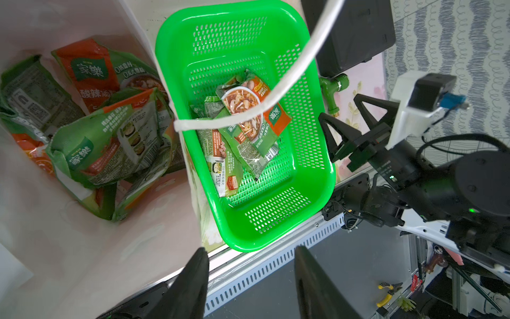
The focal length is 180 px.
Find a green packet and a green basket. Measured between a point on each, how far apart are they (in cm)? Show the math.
Green packet: pixel (109, 145), depth ≈ 20.8 cm
Green basket: pixel (213, 41), depth ≈ 31.1 cm
Gap across the image ≈ 20.1 cm
Depth gap = 31.1 - 20.8 = 10.3 cm
Distance = √(gap across the image² + depth gap²) = √(20.1² + 10.3²) = 22.6 cm
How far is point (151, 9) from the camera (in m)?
0.313
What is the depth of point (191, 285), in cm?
7.0
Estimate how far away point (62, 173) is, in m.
0.176
